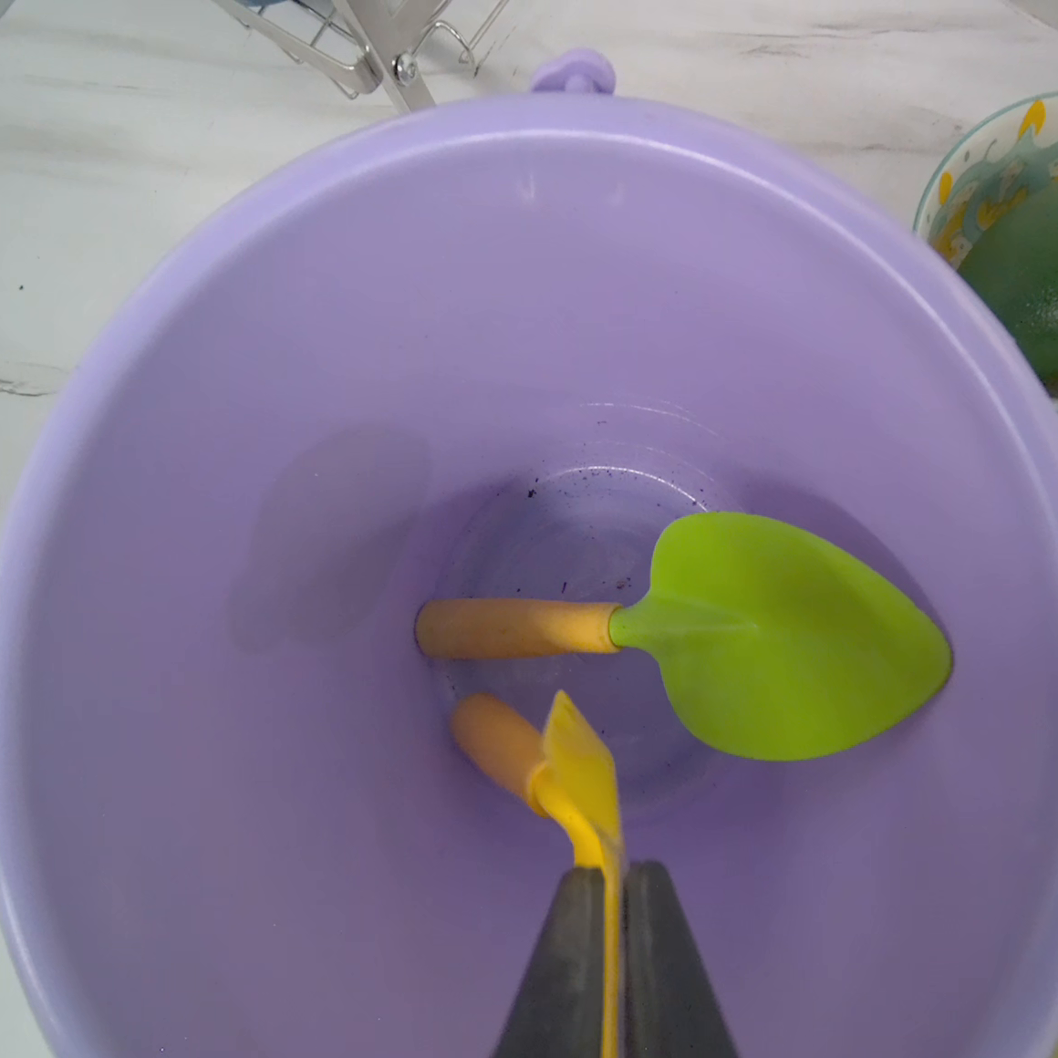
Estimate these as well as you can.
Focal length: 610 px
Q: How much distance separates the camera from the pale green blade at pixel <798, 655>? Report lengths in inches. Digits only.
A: 6.8
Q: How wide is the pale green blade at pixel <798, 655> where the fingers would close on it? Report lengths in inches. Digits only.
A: 3.4
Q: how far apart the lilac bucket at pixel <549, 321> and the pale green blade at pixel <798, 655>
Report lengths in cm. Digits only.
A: 11.2
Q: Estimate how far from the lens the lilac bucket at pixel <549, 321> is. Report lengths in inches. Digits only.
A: 6.7
